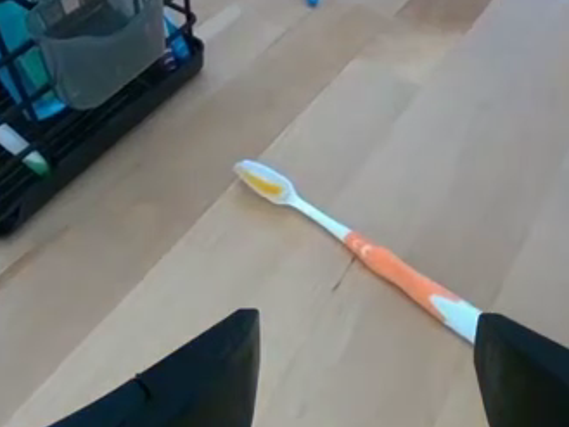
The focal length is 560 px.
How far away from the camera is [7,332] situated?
241mm

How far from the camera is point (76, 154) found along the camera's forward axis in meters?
0.284

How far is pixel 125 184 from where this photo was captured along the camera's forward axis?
290mm

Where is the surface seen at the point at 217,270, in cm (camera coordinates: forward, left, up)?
(26.3, 3.1, -2.7)

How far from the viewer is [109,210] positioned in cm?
28.0

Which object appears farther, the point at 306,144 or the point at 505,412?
the point at 306,144

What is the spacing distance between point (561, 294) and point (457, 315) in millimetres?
58

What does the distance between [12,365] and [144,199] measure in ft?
0.316

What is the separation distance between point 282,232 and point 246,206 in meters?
0.024

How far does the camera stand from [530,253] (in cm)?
27.7

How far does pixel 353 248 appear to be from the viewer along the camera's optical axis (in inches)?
10.65

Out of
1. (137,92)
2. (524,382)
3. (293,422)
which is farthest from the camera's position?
(137,92)

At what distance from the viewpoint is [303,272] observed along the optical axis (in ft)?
0.868

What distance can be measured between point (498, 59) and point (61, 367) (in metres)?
0.315

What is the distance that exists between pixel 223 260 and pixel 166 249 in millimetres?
28

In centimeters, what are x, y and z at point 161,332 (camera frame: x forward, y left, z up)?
(24.4, 5.3, -5.2)

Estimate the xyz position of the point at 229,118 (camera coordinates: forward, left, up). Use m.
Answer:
(0.321, 0.031, 0.053)

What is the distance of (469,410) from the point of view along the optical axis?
229mm

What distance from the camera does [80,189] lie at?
286 mm

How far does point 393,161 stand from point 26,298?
0.194 metres

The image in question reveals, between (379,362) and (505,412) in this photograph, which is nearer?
(505,412)

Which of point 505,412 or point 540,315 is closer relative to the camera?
point 505,412

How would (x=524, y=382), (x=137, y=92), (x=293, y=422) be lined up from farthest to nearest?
(x=137, y=92) > (x=293, y=422) > (x=524, y=382)
